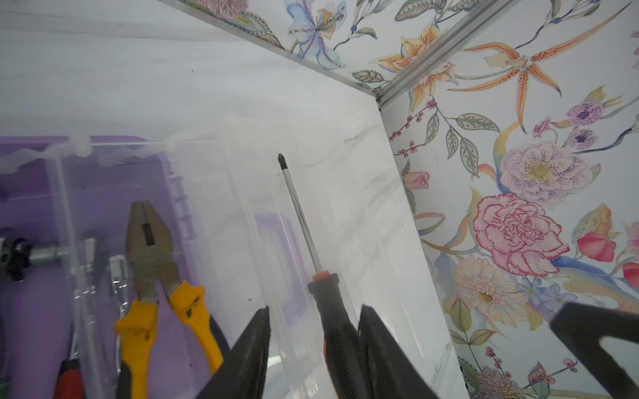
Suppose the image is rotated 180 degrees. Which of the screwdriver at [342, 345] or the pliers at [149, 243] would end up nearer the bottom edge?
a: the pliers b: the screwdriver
a
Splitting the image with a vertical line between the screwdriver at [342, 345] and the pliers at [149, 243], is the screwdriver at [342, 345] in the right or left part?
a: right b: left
a
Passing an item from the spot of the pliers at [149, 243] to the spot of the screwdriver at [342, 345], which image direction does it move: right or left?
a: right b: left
a
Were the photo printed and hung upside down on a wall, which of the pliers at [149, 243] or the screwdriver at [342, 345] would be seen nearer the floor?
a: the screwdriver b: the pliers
b
